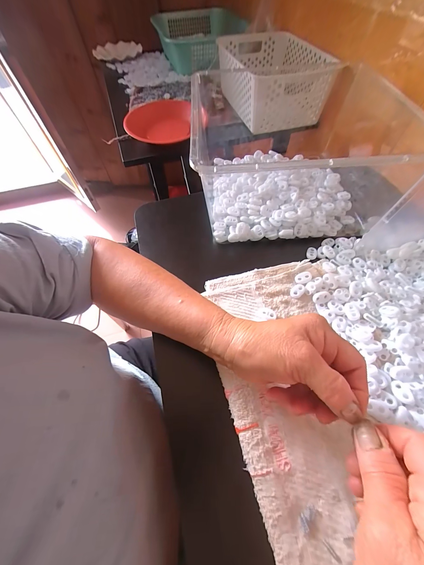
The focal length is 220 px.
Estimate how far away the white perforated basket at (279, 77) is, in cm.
59.0
